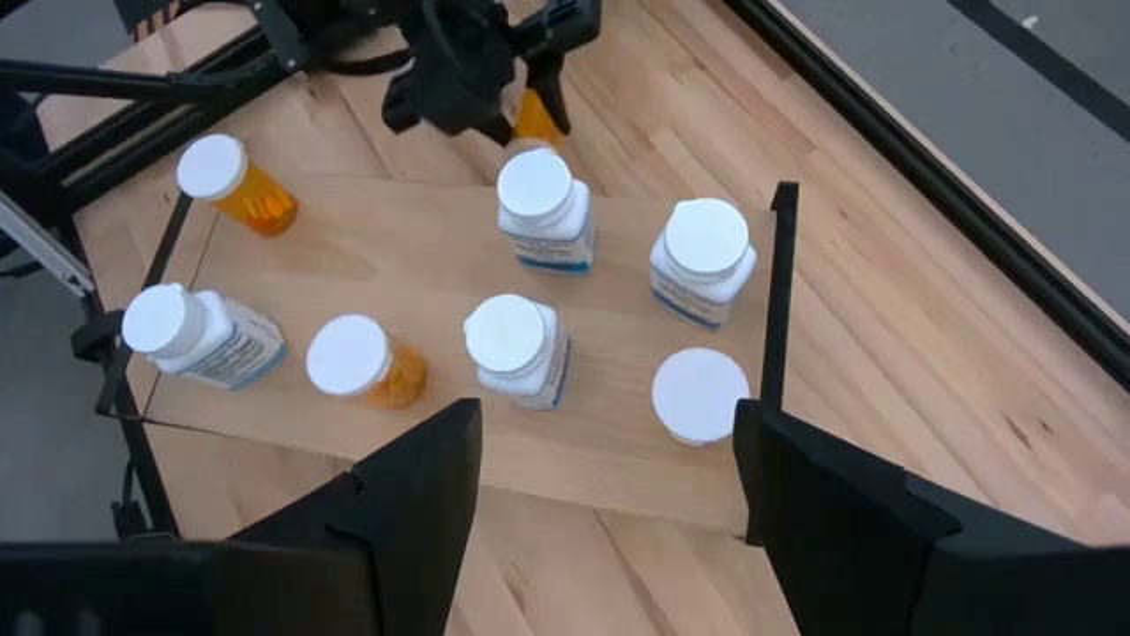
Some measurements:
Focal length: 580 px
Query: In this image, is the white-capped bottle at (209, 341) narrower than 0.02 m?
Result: no
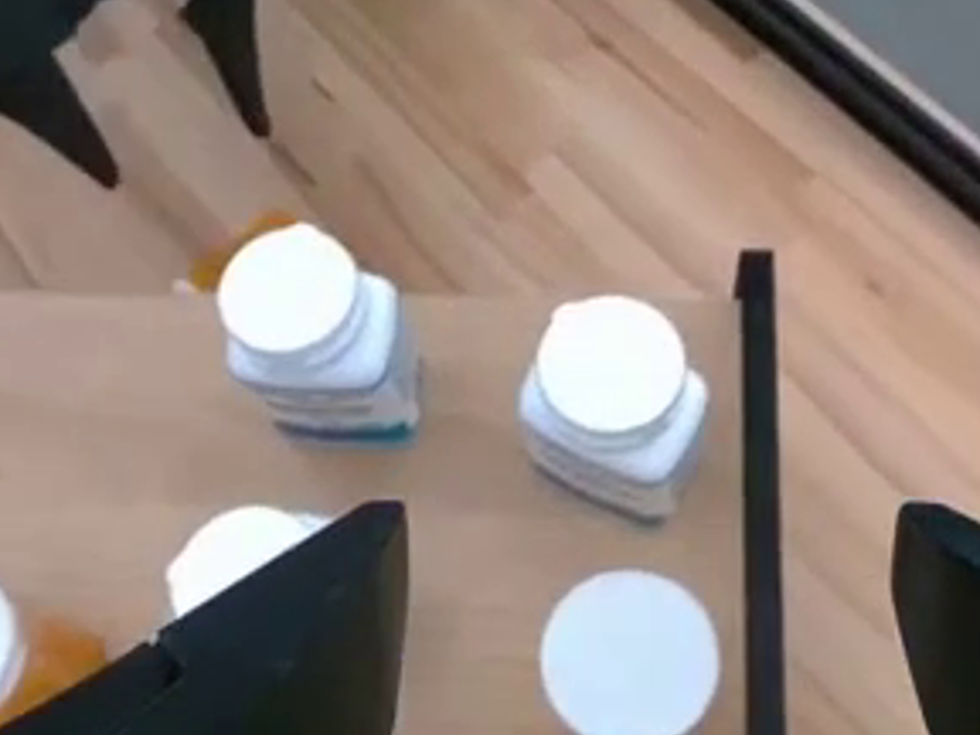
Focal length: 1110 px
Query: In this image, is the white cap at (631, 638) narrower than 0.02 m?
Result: no
